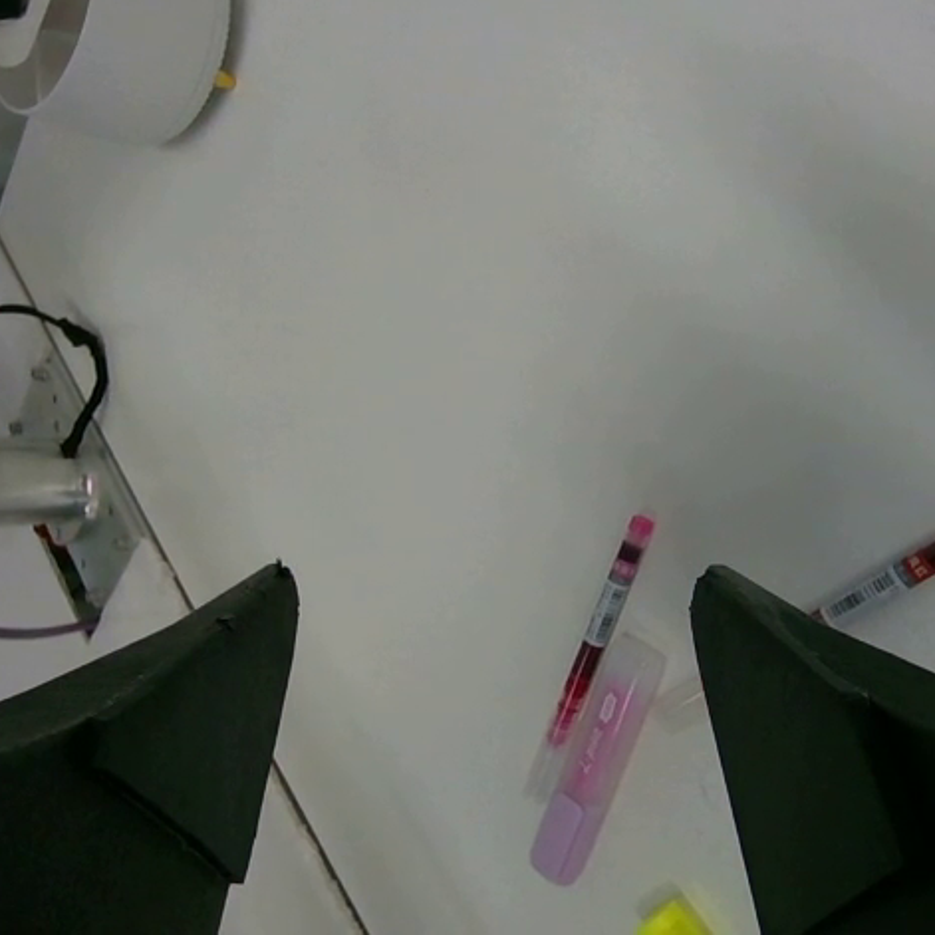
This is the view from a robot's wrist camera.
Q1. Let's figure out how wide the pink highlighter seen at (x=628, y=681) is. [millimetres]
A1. 23 millimetres

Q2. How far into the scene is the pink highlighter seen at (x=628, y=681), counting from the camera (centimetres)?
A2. 32.5 centimetres

